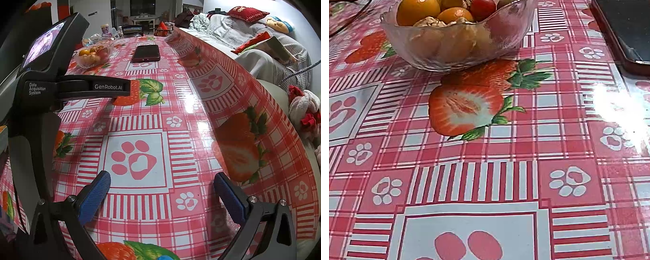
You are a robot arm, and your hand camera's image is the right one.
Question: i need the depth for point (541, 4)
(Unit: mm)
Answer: around 301 millimetres

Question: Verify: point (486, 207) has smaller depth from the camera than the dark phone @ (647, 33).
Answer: yes

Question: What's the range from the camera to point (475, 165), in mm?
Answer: around 149 millimetres

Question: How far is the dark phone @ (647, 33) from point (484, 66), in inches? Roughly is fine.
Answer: around 5 inches

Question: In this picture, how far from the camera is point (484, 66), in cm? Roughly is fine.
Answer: around 22 centimetres

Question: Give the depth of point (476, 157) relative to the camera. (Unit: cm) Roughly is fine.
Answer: around 15 centimetres

